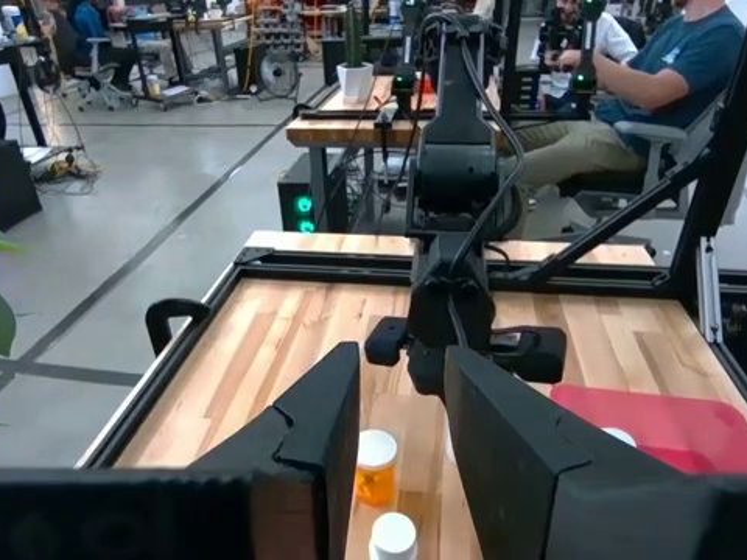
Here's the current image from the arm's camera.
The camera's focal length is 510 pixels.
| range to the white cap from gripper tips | 348 mm. |
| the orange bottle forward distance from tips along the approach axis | 289 mm. |
